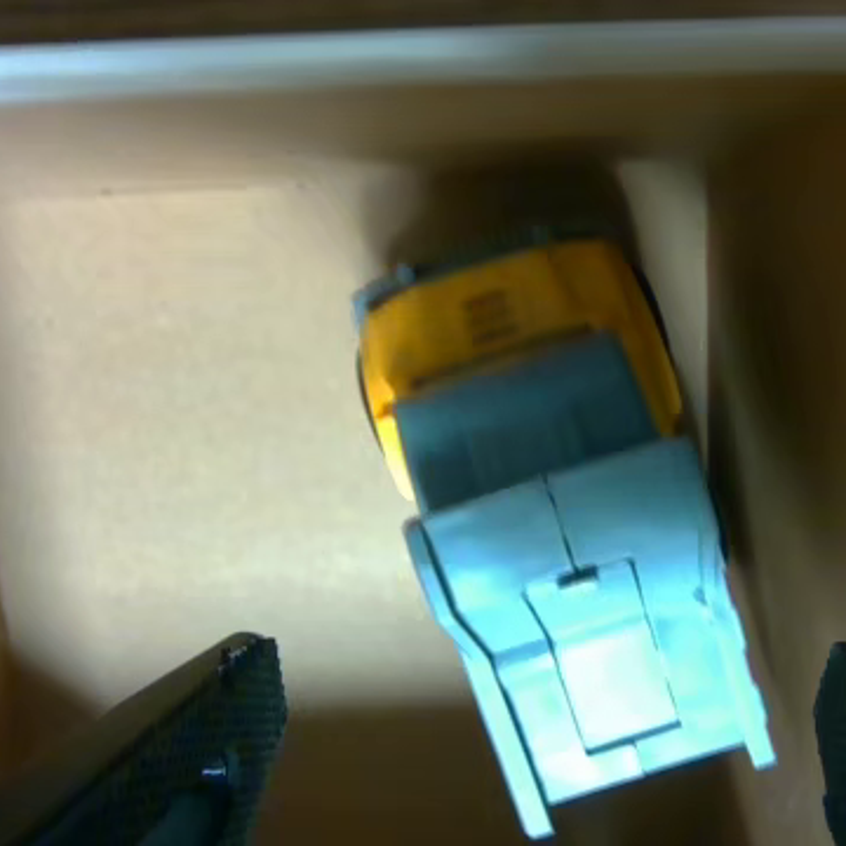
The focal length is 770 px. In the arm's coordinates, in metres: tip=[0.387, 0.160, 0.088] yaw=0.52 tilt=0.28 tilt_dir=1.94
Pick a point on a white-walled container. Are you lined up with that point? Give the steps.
White-walled container: at (106, 341)
Spot straight below the gripper: (533, 618)
Offset right in the picture ≈ -0.100 m
Offset up in the picture ≈ 0.038 m
Picture right, in the arm's axes = (cos(yaw), sin(yaw)) = (cos(0.52), sin(0.52)) = (0.868, 0.497)
Picture up, in the arm's axes = (-sin(yaw), cos(yaw)) = (-0.497, 0.868)
Move = offset right · picture right + offset up · picture up = -0.100 · (0.868, 0.497) + 0.038 · (-0.497, 0.868) = (-0.106, -0.017) m
New position = tip + move = (0.387, 0.160) + (-0.106, -0.017) = (0.281, 0.143) m
Length of the move = √((-0.106)² + (-0.017)²) = 0.107 m
Lined up (within 0.02 m)? 0.107 ≥ 0.02, so no
